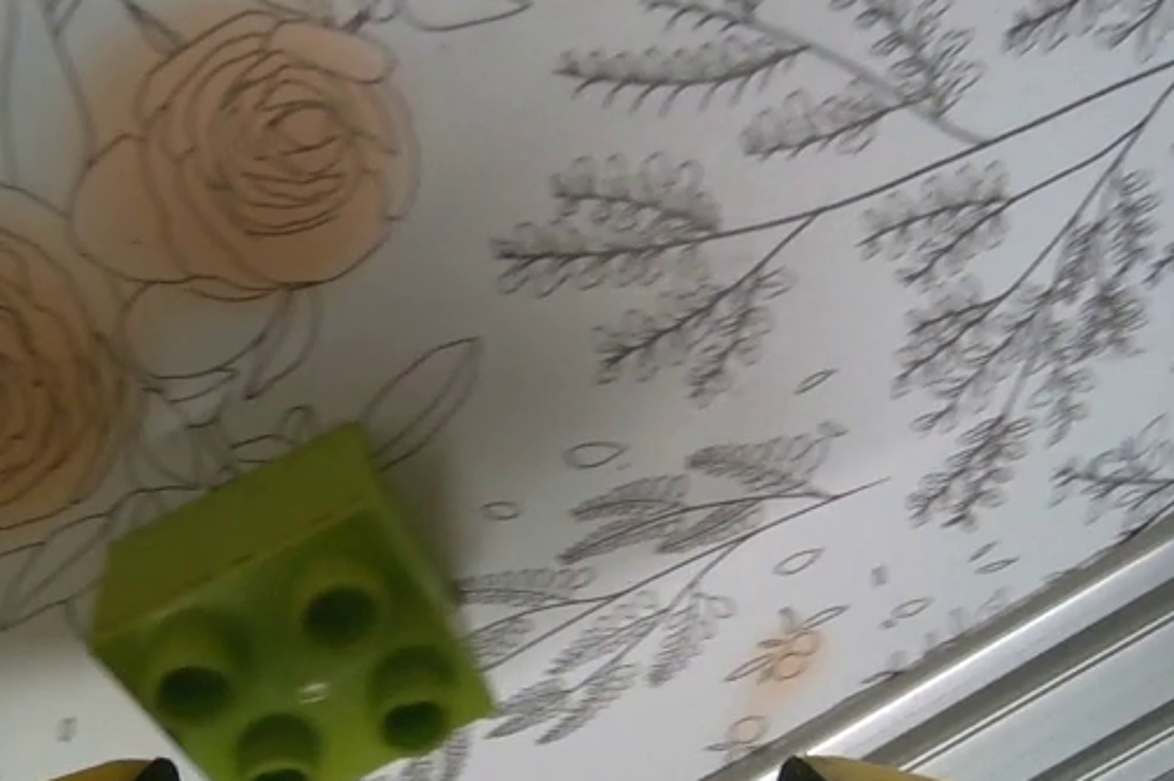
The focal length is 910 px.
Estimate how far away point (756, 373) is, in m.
0.110
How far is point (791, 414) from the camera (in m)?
0.114
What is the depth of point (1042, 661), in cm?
14.7
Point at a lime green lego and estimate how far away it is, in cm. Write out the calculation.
Location: (291, 649)
Edge pixels: (145, 711), (435, 563)
Apparent span = sqrt((435 - 145)**2 + (711 - 563)**2) = 326 px
True span ~ 3.3 cm
Distance = focal length * true span / apparent span = 910 * 3.3 / 326 = 9.2 cm
